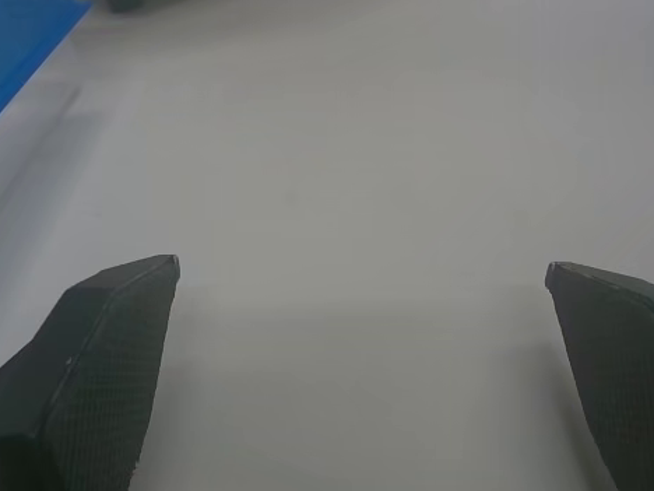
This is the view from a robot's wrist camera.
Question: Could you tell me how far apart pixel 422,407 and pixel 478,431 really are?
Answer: 10 millimeters

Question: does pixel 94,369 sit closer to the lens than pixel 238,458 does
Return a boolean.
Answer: true

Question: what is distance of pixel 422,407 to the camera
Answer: 100 millimeters

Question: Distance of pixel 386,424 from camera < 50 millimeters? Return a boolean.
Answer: false

